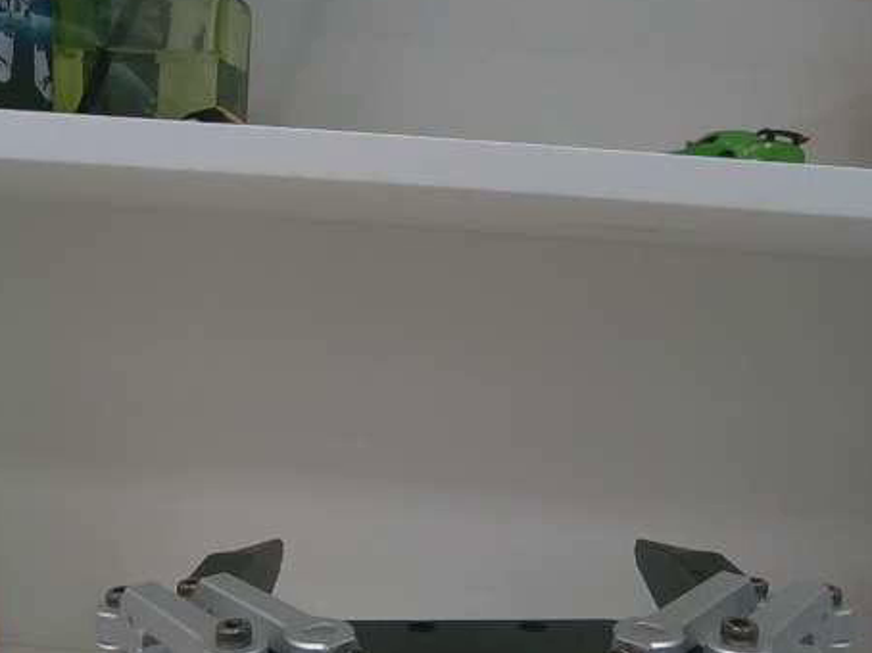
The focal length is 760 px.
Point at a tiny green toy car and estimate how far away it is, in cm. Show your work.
Pixel: (767, 145)
Edges: (699, 139), (802, 148)
Size in pixels = sqrt((802 - 699)^2 + (148 - 139)^2) = 103 px
True size ≈ 4.4 cm
Depth = focal length * true size / size in pixels = 760 * 4.4 / 103 = 32.5 cm
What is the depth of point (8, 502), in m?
0.550
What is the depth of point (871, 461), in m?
0.529
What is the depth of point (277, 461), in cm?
54.1
